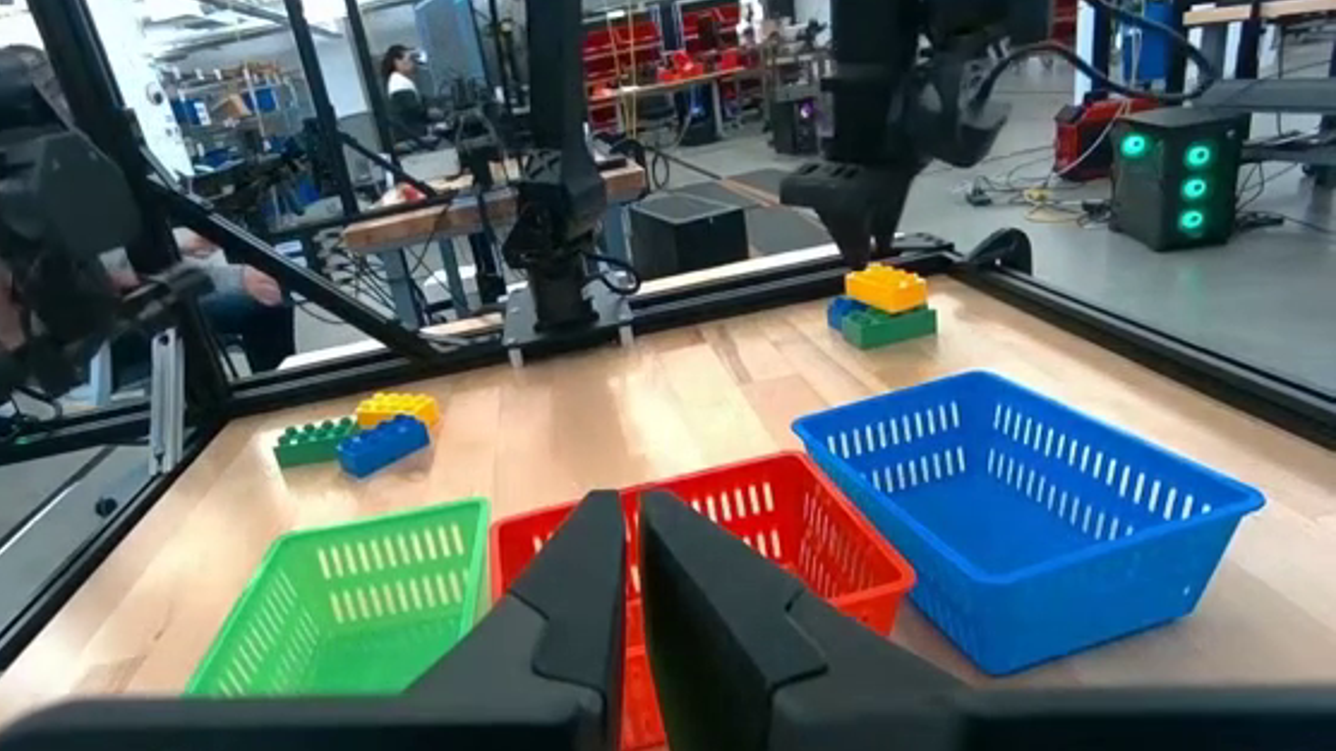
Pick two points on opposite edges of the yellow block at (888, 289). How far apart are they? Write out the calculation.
True size ≈ 6.1 cm
Opposite edges: (847, 289), (927, 289)
Size in pixels = 927 − 847 = 80 px
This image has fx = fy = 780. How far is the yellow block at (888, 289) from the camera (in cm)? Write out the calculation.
Distance from the camera = focal length × true size / size in pixels = 780 × 6.1 / 80 = 59.5 cm
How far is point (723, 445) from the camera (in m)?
0.510
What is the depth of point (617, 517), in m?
0.093
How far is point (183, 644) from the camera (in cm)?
42.0
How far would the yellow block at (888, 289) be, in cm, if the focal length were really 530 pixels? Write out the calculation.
Distance from the camera = focal length × true size / size in pixels = 530 × 6.1 / 80 = 40.4 cm
